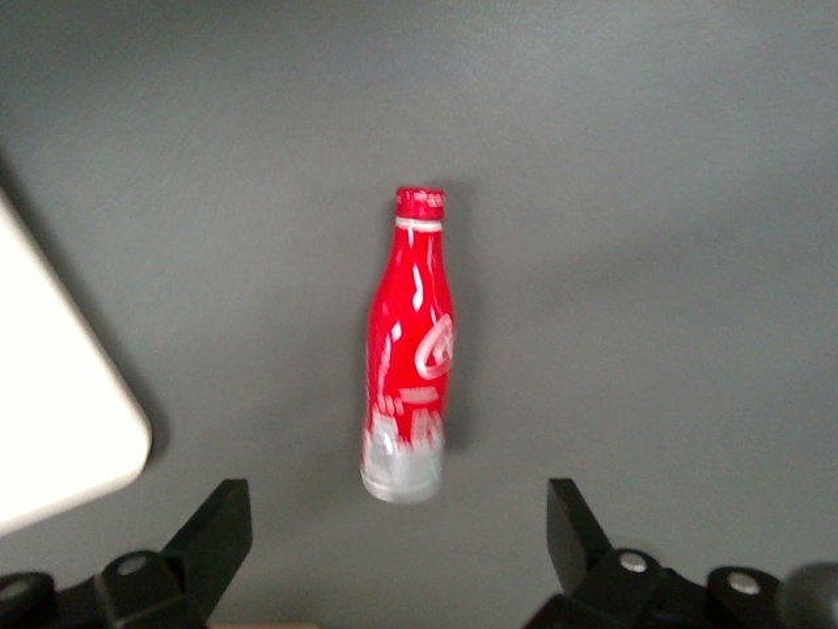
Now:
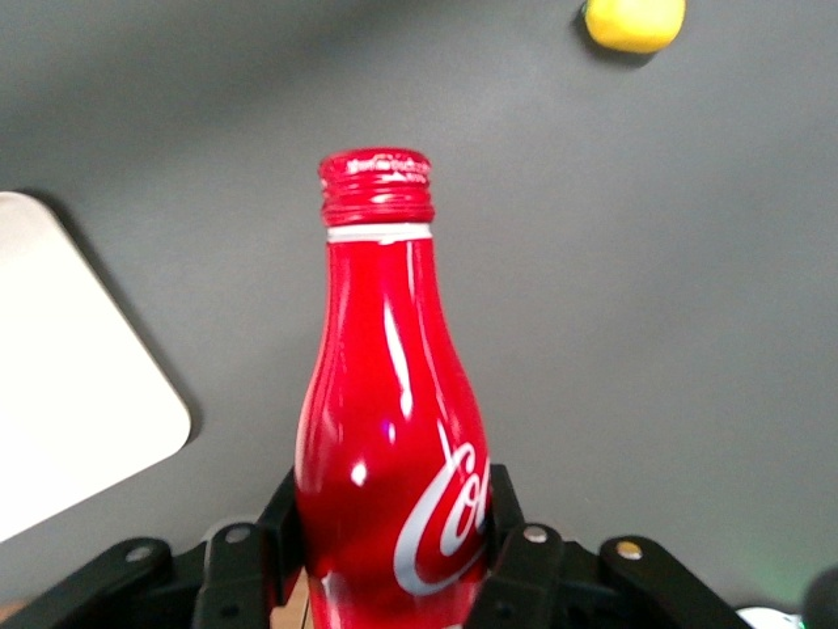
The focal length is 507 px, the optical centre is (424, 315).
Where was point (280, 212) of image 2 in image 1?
[294, 162]
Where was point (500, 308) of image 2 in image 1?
[608, 328]
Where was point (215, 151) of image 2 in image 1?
[199, 59]
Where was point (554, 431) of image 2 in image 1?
[661, 505]
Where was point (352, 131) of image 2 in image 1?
[413, 41]
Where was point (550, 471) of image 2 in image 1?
hidden
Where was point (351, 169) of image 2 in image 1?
moved
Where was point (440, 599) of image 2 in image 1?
moved
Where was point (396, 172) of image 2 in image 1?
moved
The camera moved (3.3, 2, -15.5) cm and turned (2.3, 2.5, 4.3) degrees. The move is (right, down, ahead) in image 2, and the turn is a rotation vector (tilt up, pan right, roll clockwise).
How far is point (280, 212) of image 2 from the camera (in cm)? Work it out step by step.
Match in image 1: (294, 162)
Lens distortion: small
With the camera's turn undone = (294, 162) rotated by (-2.3, -2.5, -4.3) degrees = (261, 193)
Disparity in x = 261 - 280 = -19 px
Pixels from centre = 261 - 424 = -163 px
Depth = (focal length * move right - pixels from centre * move ahead) / disparity = (507 * 3.3 - (-163) * (-15.5)) / (-19) = (1673.1 - 2526.5) / (-19) = -853.4 / (-19) = 44.9 cm
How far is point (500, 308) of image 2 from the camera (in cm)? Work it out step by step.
Match in image 1: (608, 328)
Lens distortion: small
With the camera's turn undone = (608, 328) rotated by (-2.3, -2.5, -4.3) degrees = (585, 335)
Disparity in x = 585 - 500 = 85 px
Pixels from centre = 585 - 424 = 161 px
Depth = (focal length * move right - pixels from centre * move ahead) / disparity = (507 * 3.3 - 161 * (-15.5)) / 85 = (1673.1 - (-2495.5)) / 85 = 4168.6 / 85 = 49.0 cm
